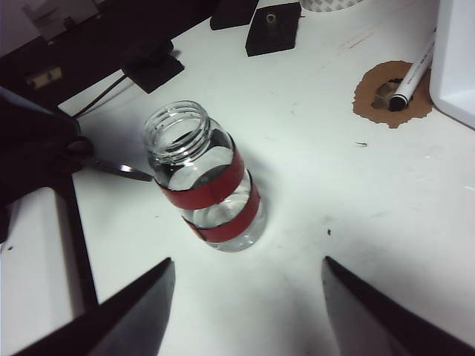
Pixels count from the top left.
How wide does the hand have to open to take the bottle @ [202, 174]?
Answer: It's about 6.0 cm across.
